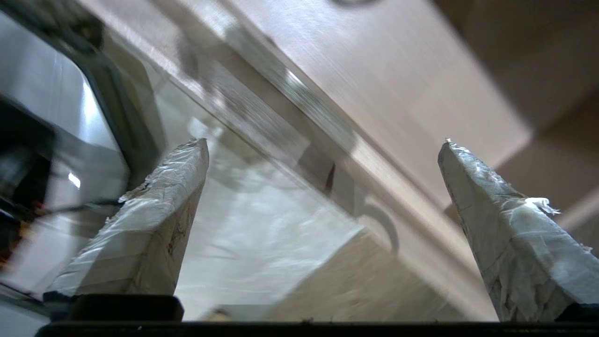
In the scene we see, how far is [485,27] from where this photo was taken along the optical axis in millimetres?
343

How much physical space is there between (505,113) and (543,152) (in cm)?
6.5

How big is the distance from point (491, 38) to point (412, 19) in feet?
0.328

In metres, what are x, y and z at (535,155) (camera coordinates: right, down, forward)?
(0.290, -0.018, 0.370)

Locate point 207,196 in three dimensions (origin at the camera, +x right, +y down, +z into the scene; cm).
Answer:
(-21.2, 6.1, 68.5)

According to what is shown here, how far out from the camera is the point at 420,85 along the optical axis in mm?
366

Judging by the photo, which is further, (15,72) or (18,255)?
(18,255)

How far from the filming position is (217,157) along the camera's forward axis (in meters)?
0.639

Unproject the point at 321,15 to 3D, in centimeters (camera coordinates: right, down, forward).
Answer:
(2.2, -16.8, 32.7)

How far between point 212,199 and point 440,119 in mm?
489

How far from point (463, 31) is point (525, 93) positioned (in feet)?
0.398

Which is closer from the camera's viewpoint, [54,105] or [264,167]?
[54,105]

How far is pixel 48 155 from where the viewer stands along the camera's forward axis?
1.266 ft

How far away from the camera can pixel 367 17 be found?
1.083ft

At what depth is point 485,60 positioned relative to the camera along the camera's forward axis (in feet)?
1.177

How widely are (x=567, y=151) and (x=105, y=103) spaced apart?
558mm

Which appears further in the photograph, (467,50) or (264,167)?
(264,167)

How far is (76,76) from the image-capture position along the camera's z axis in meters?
0.352

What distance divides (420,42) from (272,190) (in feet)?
1.430

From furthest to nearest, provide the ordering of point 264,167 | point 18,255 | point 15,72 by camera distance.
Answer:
point 264,167 → point 18,255 → point 15,72

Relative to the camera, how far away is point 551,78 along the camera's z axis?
370 millimetres

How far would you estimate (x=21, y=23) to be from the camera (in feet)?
1.048

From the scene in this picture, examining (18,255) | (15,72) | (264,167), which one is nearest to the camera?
(15,72)
